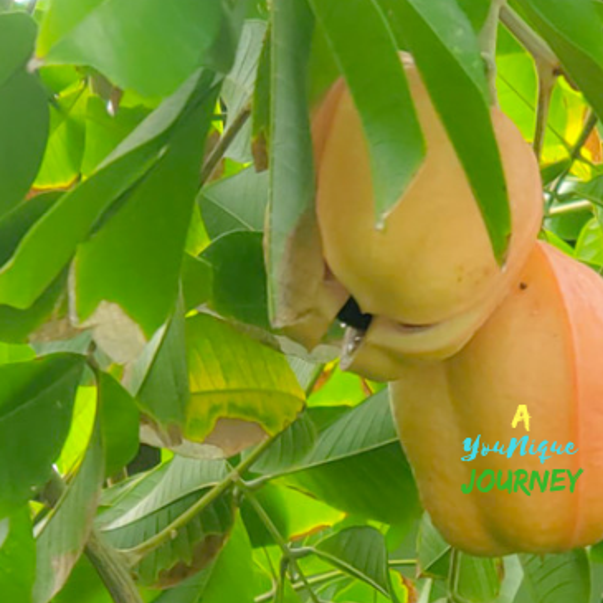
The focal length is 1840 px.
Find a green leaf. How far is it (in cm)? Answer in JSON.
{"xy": [289, 126], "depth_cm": 45.2}
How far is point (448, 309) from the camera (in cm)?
48.6
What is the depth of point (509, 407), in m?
0.528
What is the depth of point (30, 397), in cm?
58.1
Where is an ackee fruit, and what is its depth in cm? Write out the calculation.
Pixel: (408, 245)
Opposite edges: (342, 364), (491, 109)
Apparent span = √((491 - 342)² + (364 - 109)²) = 295 px
Physical span ≈ 7.7 cm
Depth = focal length × physical span / apparent span = 1840 × 7.7 / 295 = 48.0 cm
